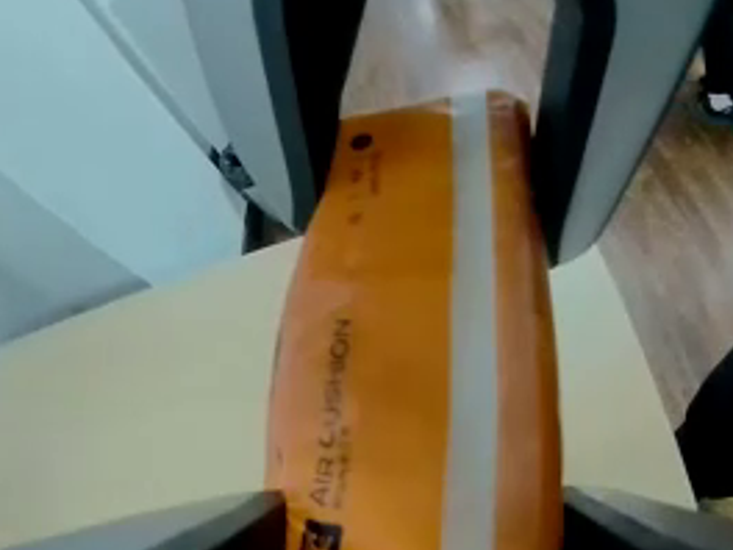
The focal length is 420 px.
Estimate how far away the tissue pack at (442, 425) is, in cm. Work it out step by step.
True size ≈ 6.4 cm
Edge pixels: (271, 420), (560, 430)
Apparent size = √((560 − 271)² + (430 − 420)²) = 289 px
Depth = focal length × true size / apparent size = 420 × 6.4 / 289 = 9.3 cm
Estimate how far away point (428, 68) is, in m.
1.619
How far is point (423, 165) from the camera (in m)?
0.115
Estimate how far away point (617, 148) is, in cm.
9.5
